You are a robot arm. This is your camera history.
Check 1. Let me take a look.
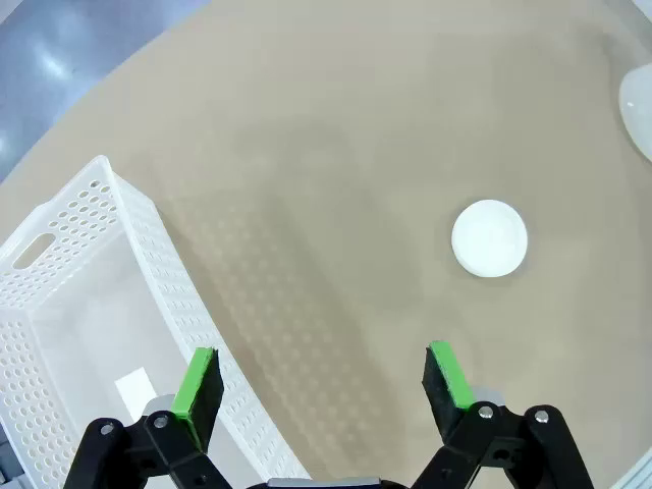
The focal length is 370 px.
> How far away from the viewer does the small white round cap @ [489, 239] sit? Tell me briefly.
9.3 in or so.
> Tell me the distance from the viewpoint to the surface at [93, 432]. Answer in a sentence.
I'd estimate 3.1 in.
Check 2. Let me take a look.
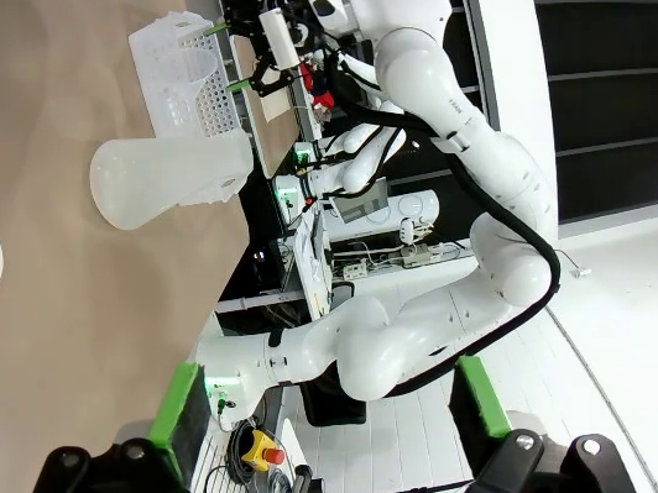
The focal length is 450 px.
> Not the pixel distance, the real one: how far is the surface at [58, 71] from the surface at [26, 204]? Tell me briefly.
6.2 in
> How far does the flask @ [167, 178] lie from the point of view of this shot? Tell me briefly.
Roughly 17.2 in from the viewpoint.
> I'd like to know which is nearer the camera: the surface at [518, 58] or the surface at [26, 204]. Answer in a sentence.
The nearer one is the surface at [26, 204].
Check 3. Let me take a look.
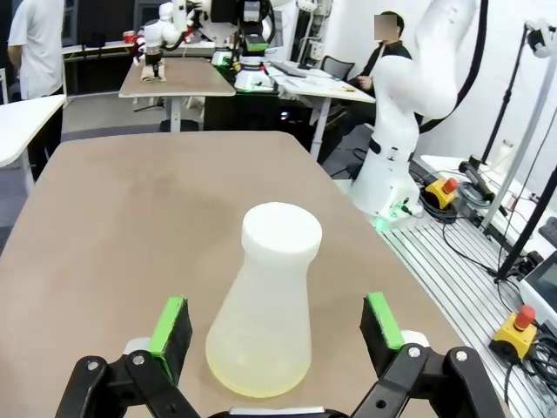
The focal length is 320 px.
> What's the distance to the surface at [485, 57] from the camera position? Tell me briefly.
Roughly 78.0 in.
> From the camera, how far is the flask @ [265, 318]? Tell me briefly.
Around 8.1 in.
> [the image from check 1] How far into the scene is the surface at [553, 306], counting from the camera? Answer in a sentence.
I'd estimate 9.2 in.
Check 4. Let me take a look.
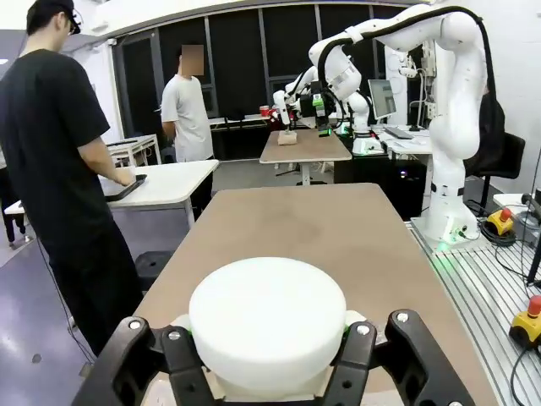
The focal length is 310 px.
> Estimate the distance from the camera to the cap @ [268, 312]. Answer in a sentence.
The cap @ [268, 312] sits about 3.8 in away.
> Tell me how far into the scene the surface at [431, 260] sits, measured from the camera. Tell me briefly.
Roughly 32.1 in from the viewpoint.
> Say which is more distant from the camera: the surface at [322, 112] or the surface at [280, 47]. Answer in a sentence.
The surface at [280, 47] is farther.
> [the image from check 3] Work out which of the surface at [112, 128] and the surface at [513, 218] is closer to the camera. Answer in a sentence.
The surface at [513, 218] is closer to the camera.
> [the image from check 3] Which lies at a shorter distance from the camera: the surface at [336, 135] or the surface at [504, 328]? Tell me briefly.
The surface at [504, 328], I think.
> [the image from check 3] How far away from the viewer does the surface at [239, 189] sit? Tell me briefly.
Maybe 21.6 in.
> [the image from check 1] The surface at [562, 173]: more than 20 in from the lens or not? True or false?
false
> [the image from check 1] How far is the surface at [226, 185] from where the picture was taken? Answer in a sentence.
Its depth is about 10.5 in.
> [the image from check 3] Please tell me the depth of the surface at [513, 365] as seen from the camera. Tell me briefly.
Maybe 17.4 in.
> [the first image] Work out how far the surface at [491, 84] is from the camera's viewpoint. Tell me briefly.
Roughly 10.2 in from the viewpoint.
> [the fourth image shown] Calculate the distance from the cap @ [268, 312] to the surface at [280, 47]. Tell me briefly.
188.3 in
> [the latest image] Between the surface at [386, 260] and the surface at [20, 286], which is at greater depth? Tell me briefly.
the surface at [20, 286]
